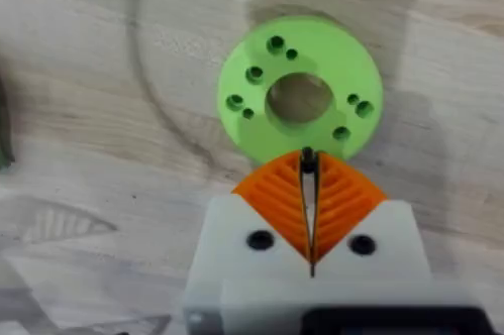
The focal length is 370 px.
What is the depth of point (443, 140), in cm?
23.4
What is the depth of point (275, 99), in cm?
21.6
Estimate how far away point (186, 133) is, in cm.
23.0
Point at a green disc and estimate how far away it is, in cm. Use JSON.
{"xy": [299, 43], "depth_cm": 18.4}
